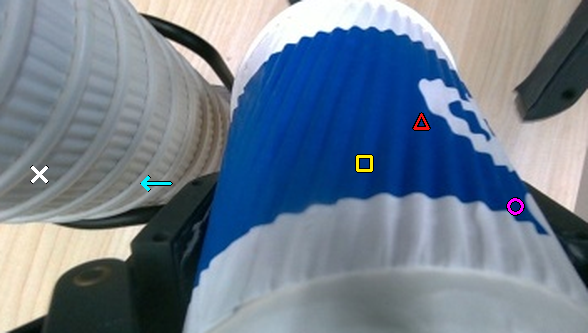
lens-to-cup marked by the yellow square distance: 6.0 cm.
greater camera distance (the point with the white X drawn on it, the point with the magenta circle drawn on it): The point with the white X drawn on it.
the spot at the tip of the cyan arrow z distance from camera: 12.5 cm.
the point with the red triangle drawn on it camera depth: 6.6 cm.
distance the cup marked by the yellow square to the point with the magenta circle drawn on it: 2.9 cm.
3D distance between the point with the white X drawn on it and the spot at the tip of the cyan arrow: 4.1 cm.
